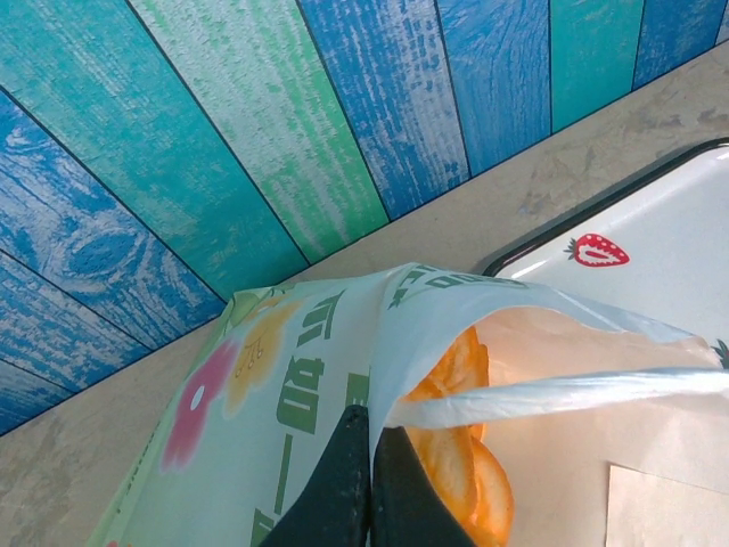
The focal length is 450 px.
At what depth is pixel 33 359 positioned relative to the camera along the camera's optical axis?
1.374 ft

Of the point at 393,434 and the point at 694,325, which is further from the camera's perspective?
the point at 694,325

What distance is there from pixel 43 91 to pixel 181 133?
3.33 inches

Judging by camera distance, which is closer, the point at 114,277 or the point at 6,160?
the point at 6,160

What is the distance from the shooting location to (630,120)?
415mm

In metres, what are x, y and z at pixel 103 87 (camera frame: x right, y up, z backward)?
(-0.174, 0.123, -0.290)

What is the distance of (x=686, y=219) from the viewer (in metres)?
0.34

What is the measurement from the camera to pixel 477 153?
17.33 inches

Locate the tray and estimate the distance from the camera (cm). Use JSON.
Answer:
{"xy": [666, 245], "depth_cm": 33.1}

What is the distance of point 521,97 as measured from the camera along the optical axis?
1.353ft

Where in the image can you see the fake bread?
[461,450]

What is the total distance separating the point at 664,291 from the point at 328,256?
0.923 ft

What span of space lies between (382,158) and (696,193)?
10.08 inches

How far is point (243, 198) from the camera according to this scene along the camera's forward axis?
15.14 inches

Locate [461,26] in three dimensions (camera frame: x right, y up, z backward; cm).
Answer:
(7.5, 19.5, -34.8)

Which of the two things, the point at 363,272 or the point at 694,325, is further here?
the point at 363,272

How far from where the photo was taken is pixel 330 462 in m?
0.07

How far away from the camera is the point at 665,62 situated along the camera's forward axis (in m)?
0.44

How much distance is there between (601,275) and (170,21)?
34.7 cm
